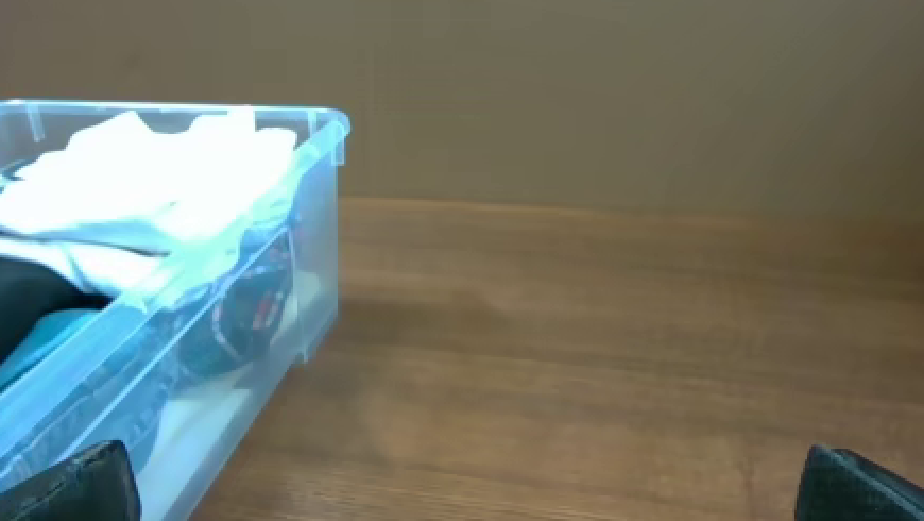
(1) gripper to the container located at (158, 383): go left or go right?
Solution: Should be left.
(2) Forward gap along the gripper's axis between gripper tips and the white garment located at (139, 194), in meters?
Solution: 0.222 meters more.
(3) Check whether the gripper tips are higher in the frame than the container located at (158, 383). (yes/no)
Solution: No.
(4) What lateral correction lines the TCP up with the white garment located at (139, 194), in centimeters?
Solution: It comes to 16.2 centimeters left.
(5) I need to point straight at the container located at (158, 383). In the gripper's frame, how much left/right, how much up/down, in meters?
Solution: It's 0.137 meters left and 0.107 meters down.
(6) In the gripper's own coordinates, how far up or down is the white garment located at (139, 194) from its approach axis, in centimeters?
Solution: The gripper should go 4.8 centimeters down.
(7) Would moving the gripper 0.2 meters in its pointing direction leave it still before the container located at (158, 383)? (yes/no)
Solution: no
